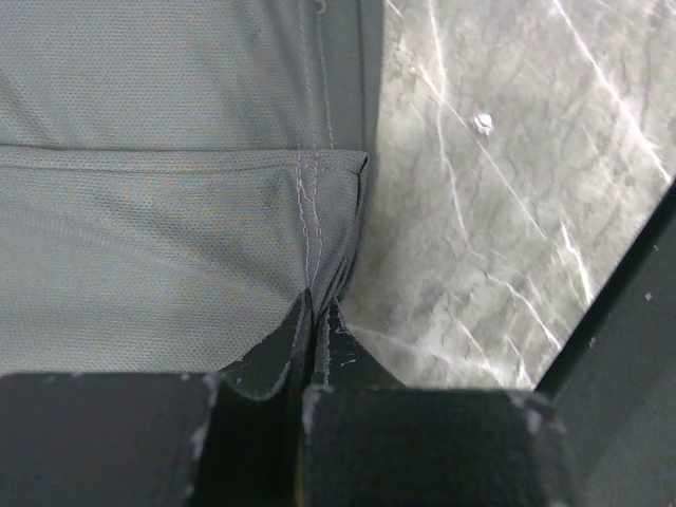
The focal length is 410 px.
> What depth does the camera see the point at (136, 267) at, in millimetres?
Roughly 152 millimeters.
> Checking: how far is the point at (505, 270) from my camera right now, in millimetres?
156 millimeters from the camera.
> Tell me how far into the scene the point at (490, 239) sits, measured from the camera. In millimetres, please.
Approximately 155 millimeters.
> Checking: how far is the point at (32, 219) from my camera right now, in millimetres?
About 150 millimeters.
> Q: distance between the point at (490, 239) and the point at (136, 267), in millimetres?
I'd say 132 millimeters.
